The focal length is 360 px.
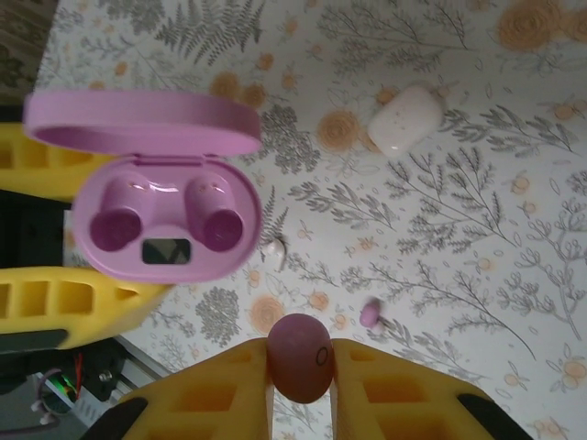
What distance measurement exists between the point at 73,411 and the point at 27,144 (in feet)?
1.596

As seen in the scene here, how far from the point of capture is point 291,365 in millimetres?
78

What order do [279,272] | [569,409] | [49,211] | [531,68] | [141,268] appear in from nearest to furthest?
[141,268]
[49,211]
[569,409]
[531,68]
[279,272]

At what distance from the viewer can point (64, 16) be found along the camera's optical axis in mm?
530

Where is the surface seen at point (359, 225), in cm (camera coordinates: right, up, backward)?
(5.8, -0.5, -32.8)

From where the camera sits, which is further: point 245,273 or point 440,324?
point 245,273

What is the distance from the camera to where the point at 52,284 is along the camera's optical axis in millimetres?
111

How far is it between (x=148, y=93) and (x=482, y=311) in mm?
291

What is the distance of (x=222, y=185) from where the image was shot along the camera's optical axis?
114mm

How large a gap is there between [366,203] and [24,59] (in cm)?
63.0

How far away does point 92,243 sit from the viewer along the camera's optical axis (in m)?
0.109

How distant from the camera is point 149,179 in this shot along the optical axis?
0.111m

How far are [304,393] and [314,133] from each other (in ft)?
0.983

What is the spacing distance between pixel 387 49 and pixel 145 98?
306 millimetres

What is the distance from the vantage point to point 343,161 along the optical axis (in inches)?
13.31

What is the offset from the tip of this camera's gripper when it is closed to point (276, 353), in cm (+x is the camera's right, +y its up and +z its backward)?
(-0.6, 0.6, 1.4)

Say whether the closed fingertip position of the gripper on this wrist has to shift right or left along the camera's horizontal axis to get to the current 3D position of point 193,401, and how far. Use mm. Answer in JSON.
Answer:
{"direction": "left", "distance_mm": 22}

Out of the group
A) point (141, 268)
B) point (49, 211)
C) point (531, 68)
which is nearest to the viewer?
point (141, 268)

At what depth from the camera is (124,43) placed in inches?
18.61

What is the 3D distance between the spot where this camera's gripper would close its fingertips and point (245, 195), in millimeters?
51

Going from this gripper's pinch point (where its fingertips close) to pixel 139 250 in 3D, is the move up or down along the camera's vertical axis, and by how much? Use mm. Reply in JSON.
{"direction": "up", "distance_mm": 26}

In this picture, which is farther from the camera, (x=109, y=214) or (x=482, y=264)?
(x=482, y=264)

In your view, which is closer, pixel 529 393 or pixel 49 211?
pixel 49 211

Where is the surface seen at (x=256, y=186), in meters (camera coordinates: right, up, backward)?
(-0.042, 0.035, -0.375)

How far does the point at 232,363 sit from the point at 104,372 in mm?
442

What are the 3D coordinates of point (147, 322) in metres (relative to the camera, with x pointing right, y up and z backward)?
(-0.177, -0.122, -0.424)

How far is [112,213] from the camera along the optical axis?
0.115 m
